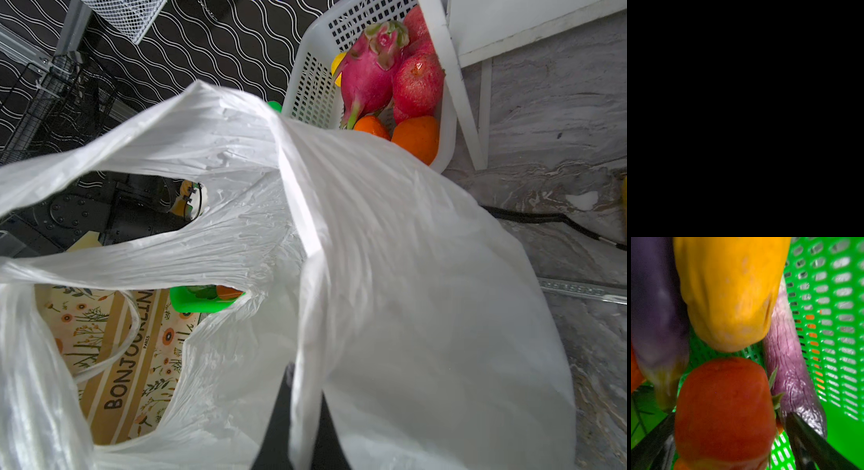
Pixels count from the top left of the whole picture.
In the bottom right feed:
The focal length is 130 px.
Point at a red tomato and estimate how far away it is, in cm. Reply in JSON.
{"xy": [723, 398], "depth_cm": 6.7}
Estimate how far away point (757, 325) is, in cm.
6.4
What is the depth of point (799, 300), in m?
0.098
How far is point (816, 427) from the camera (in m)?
0.102
